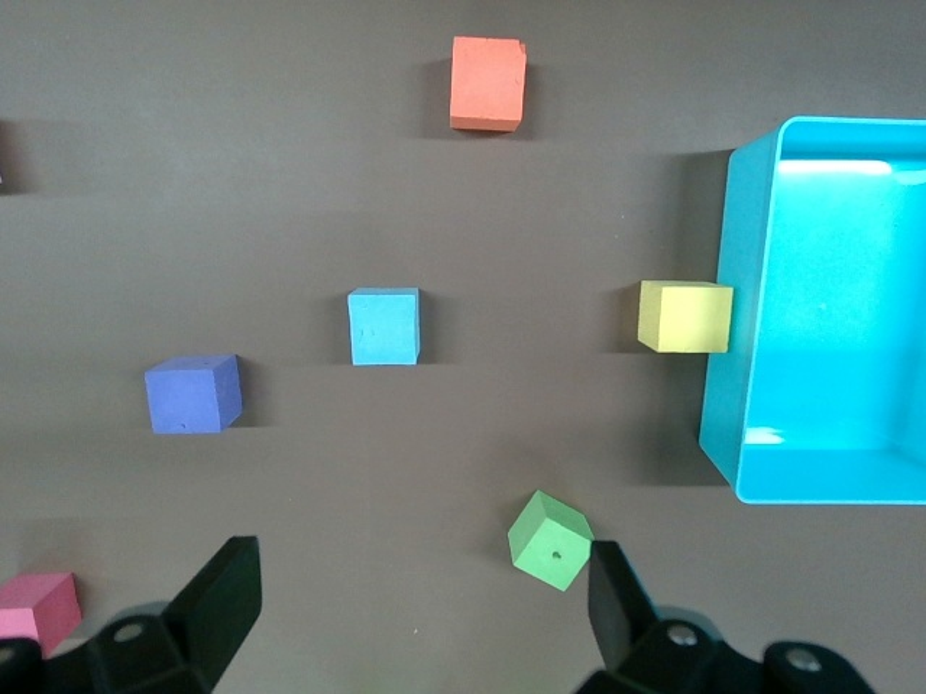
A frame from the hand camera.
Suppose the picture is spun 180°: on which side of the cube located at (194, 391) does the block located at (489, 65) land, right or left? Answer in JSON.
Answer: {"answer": "left"}
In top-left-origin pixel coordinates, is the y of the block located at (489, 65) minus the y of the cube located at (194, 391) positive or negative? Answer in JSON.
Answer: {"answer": "negative"}
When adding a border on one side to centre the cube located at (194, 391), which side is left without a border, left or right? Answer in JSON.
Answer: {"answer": "right"}
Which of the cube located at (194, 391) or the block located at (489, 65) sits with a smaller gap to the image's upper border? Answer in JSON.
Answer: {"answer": "the block"}
